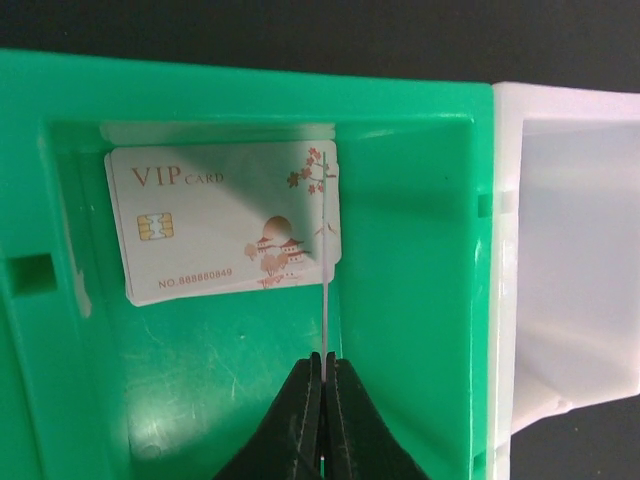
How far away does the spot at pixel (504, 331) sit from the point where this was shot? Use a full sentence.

From where the picture was taken, the spot at pixel (504, 331) is about 12.6 centimeters away.

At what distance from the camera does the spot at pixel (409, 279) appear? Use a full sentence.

The distance between the lens and the spot at pixel (409, 279) is 14.1 centimeters.

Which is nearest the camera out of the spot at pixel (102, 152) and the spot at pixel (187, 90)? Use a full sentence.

The spot at pixel (102, 152) and the spot at pixel (187, 90) differ in depth, and the closer of them is the spot at pixel (187, 90).

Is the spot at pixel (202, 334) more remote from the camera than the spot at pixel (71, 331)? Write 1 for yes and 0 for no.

1

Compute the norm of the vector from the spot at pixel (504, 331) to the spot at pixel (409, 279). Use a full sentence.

In the real scene, the spot at pixel (504, 331) and the spot at pixel (409, 279) are separated by 3.5 centimeters, point to point.

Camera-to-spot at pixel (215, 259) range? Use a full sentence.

The depth of the spot at pixel (215, 259) is 14.6 centimeters.

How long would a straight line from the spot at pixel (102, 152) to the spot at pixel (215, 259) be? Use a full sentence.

The direct distance between the spot at pixel (102, 152) and the spot at pixel (215, 259) works out to 5.1 centimeters.

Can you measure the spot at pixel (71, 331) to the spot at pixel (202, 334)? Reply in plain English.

Straight-line distance, the spot at pixel (71, 331) to the spot at pixel (202, 334): 9.1 centimeters.

